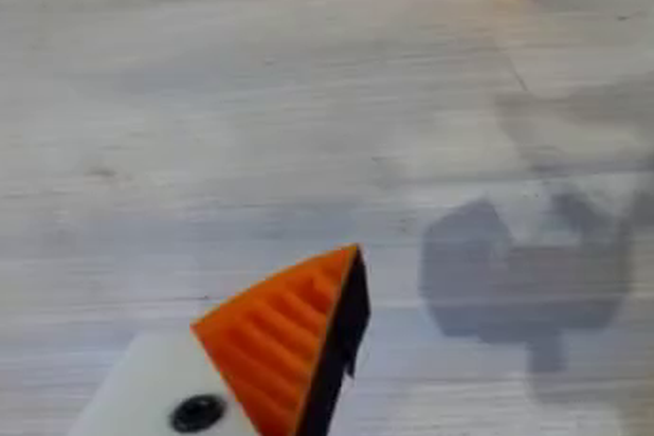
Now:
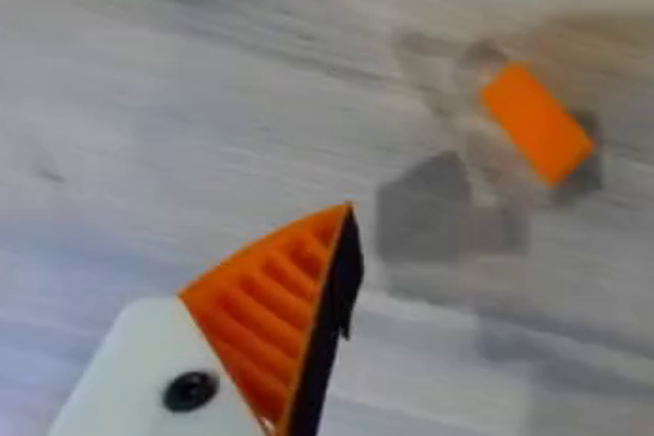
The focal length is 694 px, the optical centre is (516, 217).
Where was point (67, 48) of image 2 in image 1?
[80, 51]
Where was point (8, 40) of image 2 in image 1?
[32, 62]
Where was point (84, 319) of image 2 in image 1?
[163, 297]
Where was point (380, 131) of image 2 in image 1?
[369, 29]
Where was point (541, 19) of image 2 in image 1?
out of view
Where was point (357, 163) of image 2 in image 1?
[358, 67]
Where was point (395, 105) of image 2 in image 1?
out of view
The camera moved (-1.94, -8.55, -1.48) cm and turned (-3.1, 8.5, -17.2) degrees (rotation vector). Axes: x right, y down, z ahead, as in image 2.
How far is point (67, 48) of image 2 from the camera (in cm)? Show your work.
Match in image 1: (80, 51)
Lens distortion: small
Without the rotation = (80, 51) rotated by (3.1, -8.5, 17.2) degrees = (-2, -164)
Disparity in y = -164 - 48 = -212 px
Pixels from centre = -164 - 217 = -381 px
Depth = (focal length * move down - pixels from centre * move ahead) / disparity = (694 * (-8.55) - (-381) * (-1.48)) / (-212) = (-5933.7 - 563.88) / (-212) = -6497.58 / (-212) = 30.6 cm
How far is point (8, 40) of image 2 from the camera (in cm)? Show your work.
Match in image 1: (32, 62)
Lens distortion: small
Without the rotation = (32, 62) rotated by (3.1, -8.5, 17.2) degrees = (-64, -173)
Disparity in y = -173 - 40 = -213 px
Pixels from centre = -173 - 217 = -390 px
Depth = (focal length * move down - pixels from centre * move ahead) / disparity = (694 * (-8.55) - (-390) * (-1.48)) / (-213) = (-5933.7 - 577.2) / (-213) = -6510.9 / (-213) = 30.6 cm
